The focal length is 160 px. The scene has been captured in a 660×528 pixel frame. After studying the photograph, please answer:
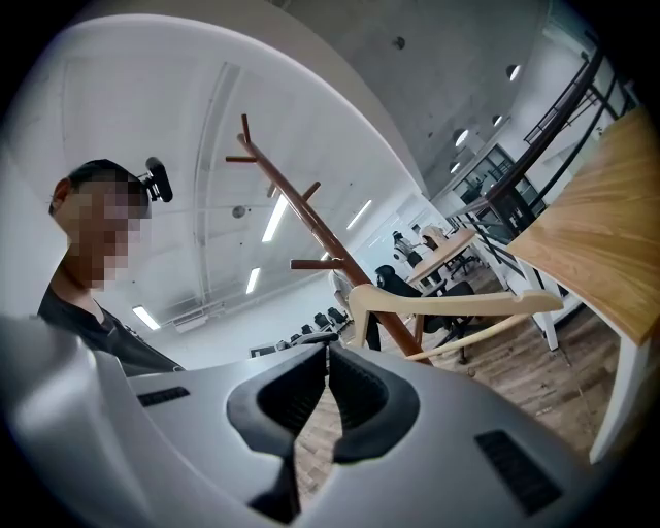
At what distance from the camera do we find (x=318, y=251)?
6.02 metres

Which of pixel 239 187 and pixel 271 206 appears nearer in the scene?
pixel 239 187

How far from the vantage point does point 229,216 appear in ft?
8.66

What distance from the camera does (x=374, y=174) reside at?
172.19 inches

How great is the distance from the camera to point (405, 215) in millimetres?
4990

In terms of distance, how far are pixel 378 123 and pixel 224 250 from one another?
12.146ft

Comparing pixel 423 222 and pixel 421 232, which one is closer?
pixel 421 232

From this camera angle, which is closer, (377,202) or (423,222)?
(423,222)

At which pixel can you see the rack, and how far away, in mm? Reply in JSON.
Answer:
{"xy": [300, 211], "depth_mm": 323}

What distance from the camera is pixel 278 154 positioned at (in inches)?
90.52

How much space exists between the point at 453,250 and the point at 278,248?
422.7 cm

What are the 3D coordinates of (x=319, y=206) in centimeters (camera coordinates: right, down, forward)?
(-31.2, -158.2, 419.5)

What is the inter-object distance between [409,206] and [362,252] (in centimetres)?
236.5

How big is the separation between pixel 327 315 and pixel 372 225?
3961 millimetres

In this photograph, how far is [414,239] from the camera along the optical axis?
4.87m

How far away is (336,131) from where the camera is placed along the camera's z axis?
2501mm

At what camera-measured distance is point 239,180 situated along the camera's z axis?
7.354 ft

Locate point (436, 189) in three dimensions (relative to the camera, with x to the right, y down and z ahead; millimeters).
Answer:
(3927, -2739, 4779)

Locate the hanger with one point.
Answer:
(454, 302)
